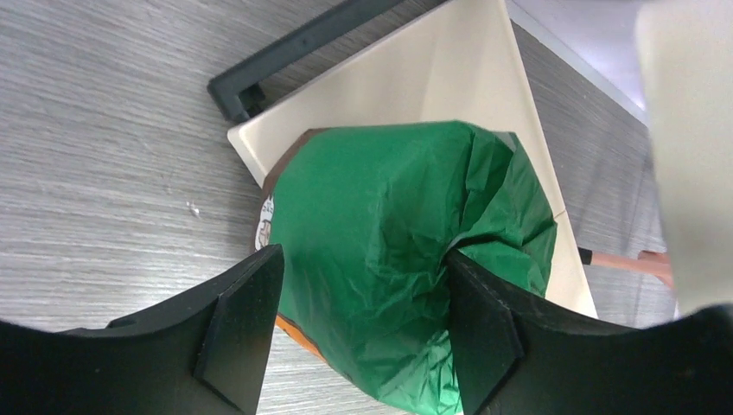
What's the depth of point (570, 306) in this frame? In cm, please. 40.6 cm
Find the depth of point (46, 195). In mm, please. 176 mm
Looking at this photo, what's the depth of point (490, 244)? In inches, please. 5.4 in
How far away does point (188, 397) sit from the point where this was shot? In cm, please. 7.0 cm
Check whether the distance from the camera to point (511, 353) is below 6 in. Yes
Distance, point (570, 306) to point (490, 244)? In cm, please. 33.7 cm
